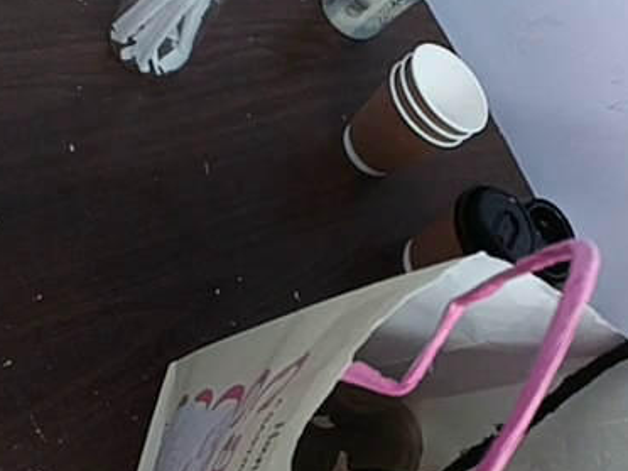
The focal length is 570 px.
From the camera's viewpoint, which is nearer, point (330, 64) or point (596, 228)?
point (330, 64)

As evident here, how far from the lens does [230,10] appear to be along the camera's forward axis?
0.524 metres

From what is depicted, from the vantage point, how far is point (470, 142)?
649 mm

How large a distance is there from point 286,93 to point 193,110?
0.101 meters

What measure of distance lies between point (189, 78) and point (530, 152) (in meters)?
0.482

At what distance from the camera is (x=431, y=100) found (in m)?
0.441

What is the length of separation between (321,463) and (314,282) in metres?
0.158

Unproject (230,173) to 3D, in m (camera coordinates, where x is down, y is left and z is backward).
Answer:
(-0.050, 0.068, -0.458)

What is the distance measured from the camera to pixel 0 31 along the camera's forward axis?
0.388 metres

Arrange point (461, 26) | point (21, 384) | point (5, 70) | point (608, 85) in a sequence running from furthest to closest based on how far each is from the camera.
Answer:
point (461, 26), point (608, 85), point (5, 70), point (21, 384)

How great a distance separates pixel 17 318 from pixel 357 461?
235mm

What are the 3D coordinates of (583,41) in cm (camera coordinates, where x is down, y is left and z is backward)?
(-25.0, -33.3, -63.1)

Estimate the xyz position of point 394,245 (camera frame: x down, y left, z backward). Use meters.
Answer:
(0.009, -0.074, -0.522)

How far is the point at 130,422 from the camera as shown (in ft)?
1.129

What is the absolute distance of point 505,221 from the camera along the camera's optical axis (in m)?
0.458

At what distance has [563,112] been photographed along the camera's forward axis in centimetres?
68.0

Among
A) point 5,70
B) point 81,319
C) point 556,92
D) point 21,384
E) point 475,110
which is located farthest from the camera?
point 556,92

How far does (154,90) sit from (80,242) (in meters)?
0.146

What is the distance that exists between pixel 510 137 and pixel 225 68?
0.436 meters

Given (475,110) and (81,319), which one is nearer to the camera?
(81,319)

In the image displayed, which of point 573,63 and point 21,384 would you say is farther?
point 573,63

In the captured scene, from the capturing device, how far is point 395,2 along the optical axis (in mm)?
547

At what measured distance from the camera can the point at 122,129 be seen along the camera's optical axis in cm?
41.9
